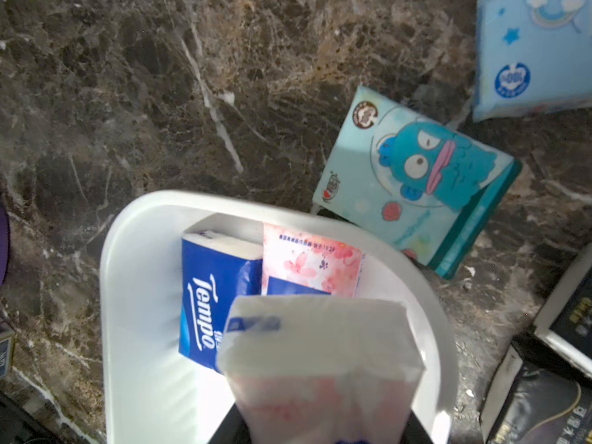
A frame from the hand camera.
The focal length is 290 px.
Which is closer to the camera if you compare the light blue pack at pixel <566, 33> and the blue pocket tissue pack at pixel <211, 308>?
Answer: Closer: the light blue pack
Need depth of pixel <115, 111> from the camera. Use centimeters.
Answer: 22.0cm.
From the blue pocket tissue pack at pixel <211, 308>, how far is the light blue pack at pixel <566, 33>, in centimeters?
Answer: Close to 18.6cm.
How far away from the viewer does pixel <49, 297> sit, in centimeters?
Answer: The depth is 29.1cm.
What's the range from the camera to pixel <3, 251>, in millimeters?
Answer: 297mm from the camera.
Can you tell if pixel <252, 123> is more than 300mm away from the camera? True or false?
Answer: false
